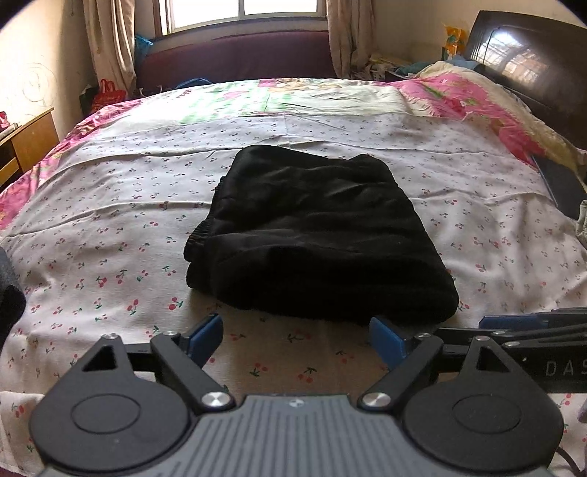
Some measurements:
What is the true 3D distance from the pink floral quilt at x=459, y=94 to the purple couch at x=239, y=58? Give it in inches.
About 67.7 in.
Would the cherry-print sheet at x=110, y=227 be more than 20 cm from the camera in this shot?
Yes.
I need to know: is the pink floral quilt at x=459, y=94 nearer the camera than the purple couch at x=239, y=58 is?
Yes.
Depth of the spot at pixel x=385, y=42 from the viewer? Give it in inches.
About 63.6 in.
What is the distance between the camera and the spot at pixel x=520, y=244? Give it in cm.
About 27.8 cm.
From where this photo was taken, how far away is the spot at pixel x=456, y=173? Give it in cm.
About 42.9 cm.
